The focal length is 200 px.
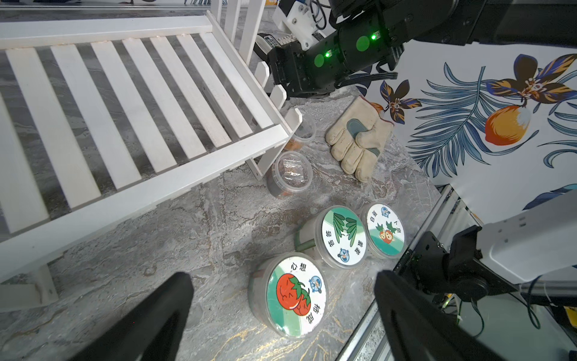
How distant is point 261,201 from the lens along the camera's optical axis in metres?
0.358

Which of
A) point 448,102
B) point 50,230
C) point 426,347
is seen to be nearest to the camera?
point 426,347

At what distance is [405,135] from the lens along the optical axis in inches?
25.38

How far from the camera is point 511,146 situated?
47.6cm

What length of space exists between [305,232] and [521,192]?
57.2cm

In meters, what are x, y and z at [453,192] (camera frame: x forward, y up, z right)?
(0.585, -0.064, 0.492)

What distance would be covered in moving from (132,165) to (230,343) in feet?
0.783

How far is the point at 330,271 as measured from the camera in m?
0.352

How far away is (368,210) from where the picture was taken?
1.070 feet

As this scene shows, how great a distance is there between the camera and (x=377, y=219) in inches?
12.78

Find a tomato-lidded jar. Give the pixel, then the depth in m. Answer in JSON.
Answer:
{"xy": [290, 293], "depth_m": 0.232}

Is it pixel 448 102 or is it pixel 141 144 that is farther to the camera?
pixel 448 102

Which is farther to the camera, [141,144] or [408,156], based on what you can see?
[408,156]

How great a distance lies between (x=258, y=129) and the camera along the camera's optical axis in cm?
26.1

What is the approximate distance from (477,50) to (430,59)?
9.1 centimetres

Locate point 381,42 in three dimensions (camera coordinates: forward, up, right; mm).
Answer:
(243, 143, 118)

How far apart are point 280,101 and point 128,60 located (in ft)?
0.623

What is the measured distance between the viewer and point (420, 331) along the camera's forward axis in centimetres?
6.9
